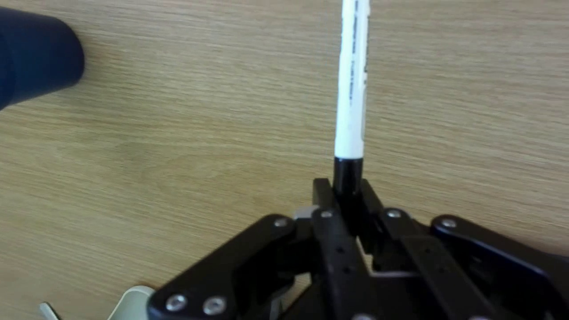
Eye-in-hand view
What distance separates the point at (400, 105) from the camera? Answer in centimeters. It's 22.5 cm away.
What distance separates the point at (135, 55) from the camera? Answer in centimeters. The point at (135, 55) sits about 26.0 cm away.
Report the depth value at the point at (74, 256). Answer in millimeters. Approximately 360 mm.
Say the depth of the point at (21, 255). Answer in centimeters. Roughly 38.2 cm from the viewpoint.
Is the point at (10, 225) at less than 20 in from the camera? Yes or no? yes
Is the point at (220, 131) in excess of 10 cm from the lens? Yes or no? yes
